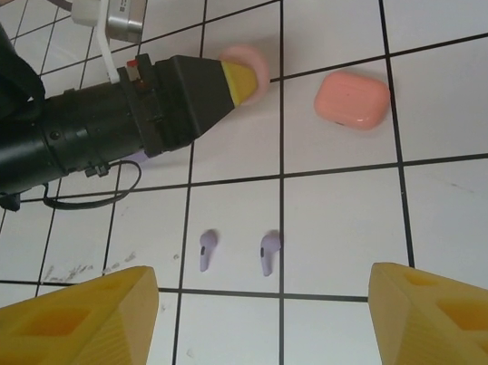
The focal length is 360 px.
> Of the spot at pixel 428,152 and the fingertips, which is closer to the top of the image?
The spot at pixel 428,152
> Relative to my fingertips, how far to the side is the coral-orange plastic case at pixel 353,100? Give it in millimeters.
Right: 78mm
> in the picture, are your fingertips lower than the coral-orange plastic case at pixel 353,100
Yes
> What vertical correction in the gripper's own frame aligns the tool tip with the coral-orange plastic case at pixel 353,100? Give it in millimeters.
Down: 21mm
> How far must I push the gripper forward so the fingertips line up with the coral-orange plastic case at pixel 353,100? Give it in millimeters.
About 213mm
